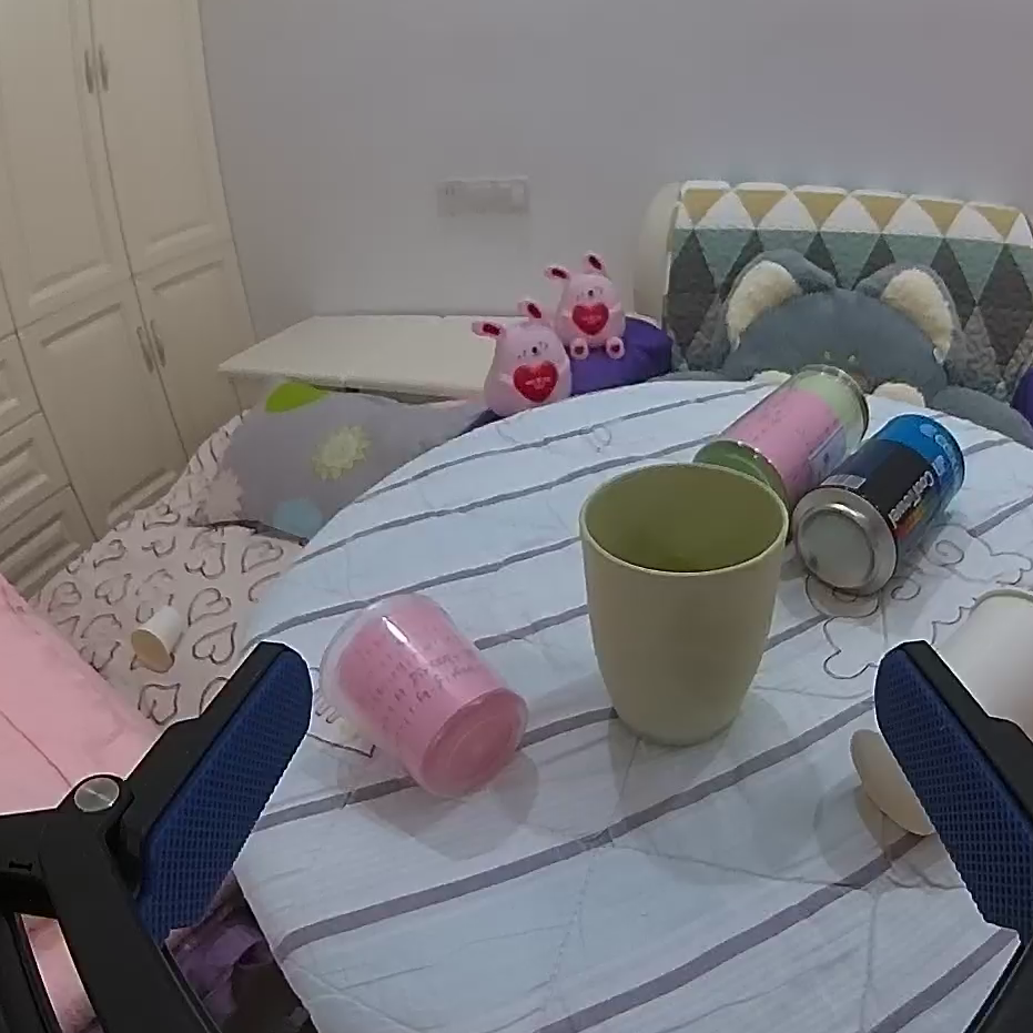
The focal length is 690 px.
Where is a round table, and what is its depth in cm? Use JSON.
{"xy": [604, 941], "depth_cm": 19.3}
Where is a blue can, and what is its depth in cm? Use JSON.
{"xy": [882, 503], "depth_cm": 32.2}
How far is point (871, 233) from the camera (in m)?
1.042
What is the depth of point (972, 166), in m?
1.036
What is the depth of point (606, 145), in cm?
131.3
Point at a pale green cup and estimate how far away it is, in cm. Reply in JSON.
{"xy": [678, 599], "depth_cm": 22.7}
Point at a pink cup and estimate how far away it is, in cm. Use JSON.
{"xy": [426, 707], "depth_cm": 23.8}
